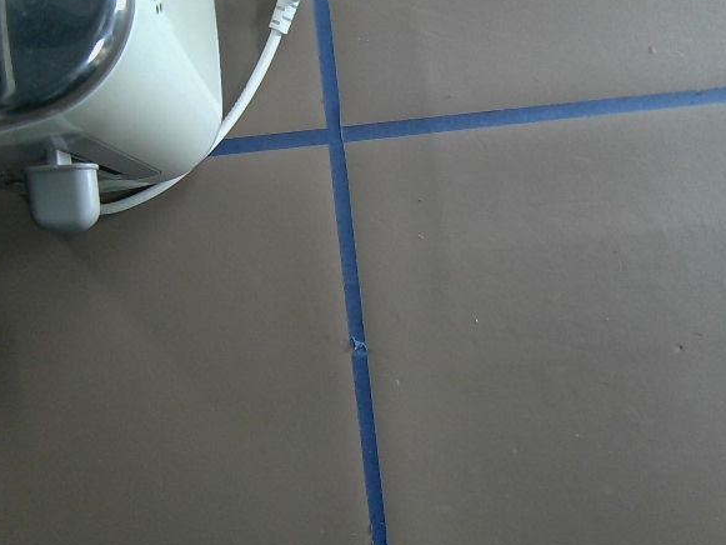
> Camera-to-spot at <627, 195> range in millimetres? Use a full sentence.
From the look of it, the spot at <627, 195> is 372 mm from the camera.
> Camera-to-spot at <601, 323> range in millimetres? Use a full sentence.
From the look of it, the spot at <601, 323> is 373 mm from the camera.
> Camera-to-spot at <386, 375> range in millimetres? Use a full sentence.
From the look of it, the spot at <386, 375> is 367 mm from the camera.
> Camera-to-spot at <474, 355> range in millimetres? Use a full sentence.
From the look of it, the spot at <474, 355> is 370 mm from the camera.
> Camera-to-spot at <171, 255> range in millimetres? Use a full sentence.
From the look of it, the spot at <171, 255> is 359 mm from the camera.
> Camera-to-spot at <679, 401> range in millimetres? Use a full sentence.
From the look of it, the spot at <679, 401> is 376 mm from the camera.
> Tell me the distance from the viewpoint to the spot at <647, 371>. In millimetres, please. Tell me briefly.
The spot at <647, 371> sits 375 mm from the camera.
